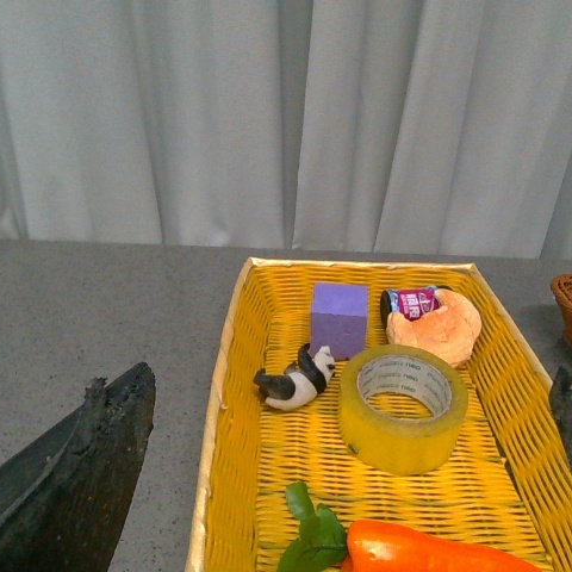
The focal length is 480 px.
If the tape were pushed a little toward the left edge of the frame, would it get farther from the centre?
Answer:
no
If this photo were flipped upside down, would the tape appear below the purple block at (341, 304)?
Answer:
no
Looking at a transparency of this image from the side where it reads correctly, is the yellow woven tray at (528, 513) to the right or left?
Answer:
right
